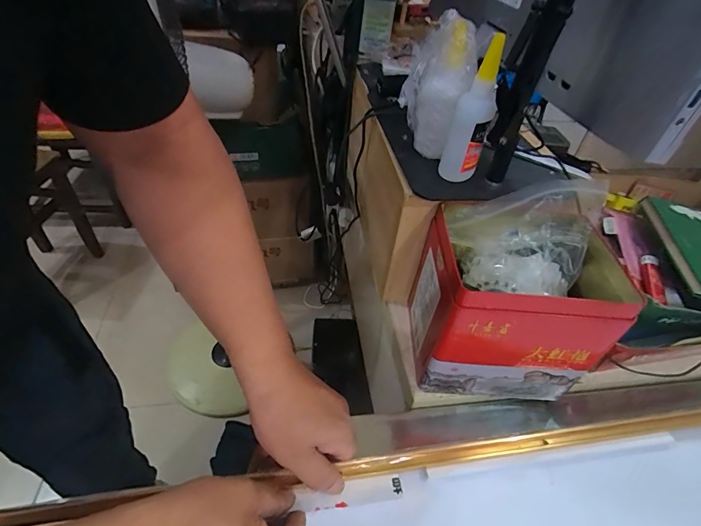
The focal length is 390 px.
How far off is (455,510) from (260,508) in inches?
7.37

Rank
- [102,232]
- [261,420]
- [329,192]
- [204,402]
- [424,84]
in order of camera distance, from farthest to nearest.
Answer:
[102,232] > [204,402] > [329,192] > [424,84] > [261,420]

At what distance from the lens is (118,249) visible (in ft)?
5.505

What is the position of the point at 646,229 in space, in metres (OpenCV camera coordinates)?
(0.381, -0.043, 0.497)

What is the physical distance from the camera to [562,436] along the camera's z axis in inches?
15.76

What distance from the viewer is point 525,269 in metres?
0.452

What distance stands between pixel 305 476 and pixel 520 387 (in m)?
0.258

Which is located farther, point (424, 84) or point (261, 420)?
point (424, 84)

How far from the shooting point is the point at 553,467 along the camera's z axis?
0.391m

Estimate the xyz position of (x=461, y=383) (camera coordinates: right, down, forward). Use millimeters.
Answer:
(123, 134, 430)

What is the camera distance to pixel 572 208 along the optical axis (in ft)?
1.431

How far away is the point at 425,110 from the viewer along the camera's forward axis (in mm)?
440

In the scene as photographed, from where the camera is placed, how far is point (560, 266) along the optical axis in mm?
456

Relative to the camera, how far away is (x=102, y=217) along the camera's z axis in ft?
5.687

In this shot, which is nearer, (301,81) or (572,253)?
(572,253)

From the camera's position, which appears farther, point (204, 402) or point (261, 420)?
point (204, 402)

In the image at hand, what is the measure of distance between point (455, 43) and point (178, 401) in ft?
4.015

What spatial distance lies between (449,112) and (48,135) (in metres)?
0.393

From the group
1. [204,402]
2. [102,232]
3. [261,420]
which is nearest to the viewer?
[261,420]

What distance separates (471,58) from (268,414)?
1.246 ft

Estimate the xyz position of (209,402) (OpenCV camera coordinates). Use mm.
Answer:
(-433, 429, 1187)

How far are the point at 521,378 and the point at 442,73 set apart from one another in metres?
0.335

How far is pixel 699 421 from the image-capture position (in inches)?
17.15
